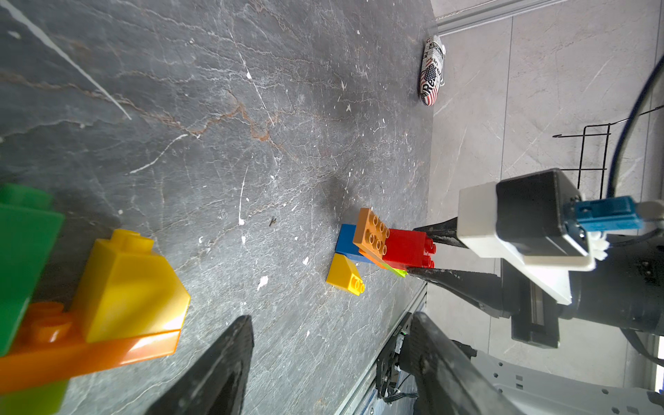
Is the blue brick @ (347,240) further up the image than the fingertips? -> Yes.
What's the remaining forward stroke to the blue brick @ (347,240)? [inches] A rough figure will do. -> The blue brick @ (347,240) is 6 in ahead.
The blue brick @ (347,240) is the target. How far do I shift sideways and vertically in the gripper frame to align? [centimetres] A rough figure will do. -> Move the gripper 2 cm right and 7 cm down.
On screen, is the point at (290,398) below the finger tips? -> Yes.
